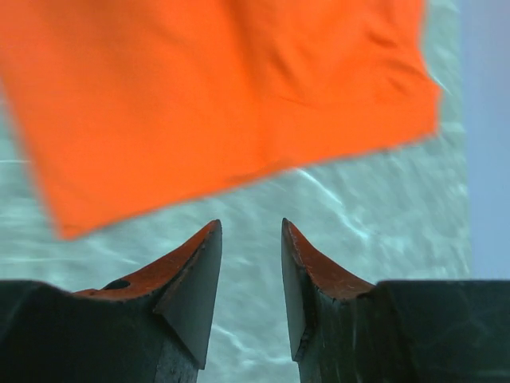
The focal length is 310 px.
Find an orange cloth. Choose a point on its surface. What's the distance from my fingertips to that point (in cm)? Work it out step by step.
Where the fingertips would meet: at (250, 228), depth ≈ 14.9 cm
Orange cloth: at (153, 104), depth ≈ 24.0 cm
Ahead = object depth − fingertip depth = 24.0 − 14.9 = 9.1 cm
Right of the fingertips ≈ -7.8 cm
Down from the fingertips ≈ -8.4 cm
Straight-line distance = √(ahead² + right² + down²) = √(9.1² + (-7.8)² + (-8.4)²) = 14.6 cm
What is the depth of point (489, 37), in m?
0.36
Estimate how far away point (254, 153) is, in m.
0.28
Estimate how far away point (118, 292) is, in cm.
6.7
